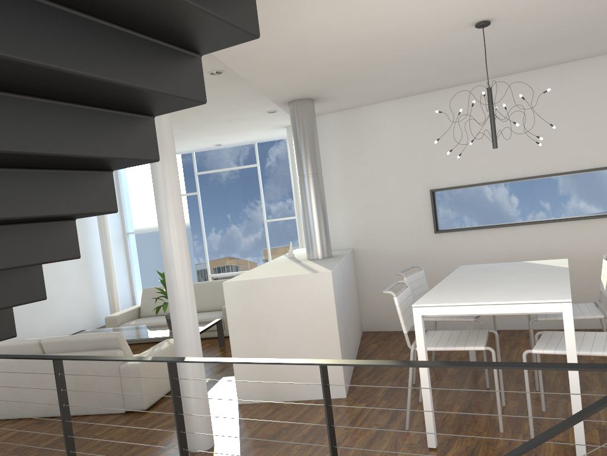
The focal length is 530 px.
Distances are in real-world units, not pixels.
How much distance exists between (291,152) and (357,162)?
6.16 feet

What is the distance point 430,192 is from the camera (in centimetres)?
485

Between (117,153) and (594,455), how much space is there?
94.1 inches

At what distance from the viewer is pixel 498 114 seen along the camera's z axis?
4.54 meters

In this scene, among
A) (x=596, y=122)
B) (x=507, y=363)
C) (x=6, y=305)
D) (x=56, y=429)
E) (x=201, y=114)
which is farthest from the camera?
(x=201, y=114)

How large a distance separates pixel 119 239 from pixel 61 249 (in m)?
6.44

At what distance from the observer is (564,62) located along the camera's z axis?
4233mm

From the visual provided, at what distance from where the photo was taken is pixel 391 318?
16.9ft

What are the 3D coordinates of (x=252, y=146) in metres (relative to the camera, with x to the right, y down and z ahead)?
(-0.77, -1.45, 8.01)

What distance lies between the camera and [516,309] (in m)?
2.37

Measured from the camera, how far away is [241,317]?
3.56 meters

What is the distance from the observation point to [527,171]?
4.48 m

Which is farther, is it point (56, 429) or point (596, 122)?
point (596, 122)

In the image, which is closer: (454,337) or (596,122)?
(454,337)

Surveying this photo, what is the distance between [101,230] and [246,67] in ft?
15.9

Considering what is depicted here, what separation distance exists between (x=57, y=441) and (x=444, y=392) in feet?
8.14

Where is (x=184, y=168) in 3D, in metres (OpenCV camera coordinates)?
(-1.87, -1.14, 8.22)

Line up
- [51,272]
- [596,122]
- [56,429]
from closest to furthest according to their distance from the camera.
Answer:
[56,429] → [596,122] → [51,272]

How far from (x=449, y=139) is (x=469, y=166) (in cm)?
30

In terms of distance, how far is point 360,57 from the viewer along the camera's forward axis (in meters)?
3.42

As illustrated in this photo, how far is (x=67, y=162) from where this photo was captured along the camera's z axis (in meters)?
1.73

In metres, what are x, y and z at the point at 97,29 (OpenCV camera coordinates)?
(-0.56, -0.58, 1.43)

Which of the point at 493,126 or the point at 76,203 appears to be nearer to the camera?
the point at 76,203
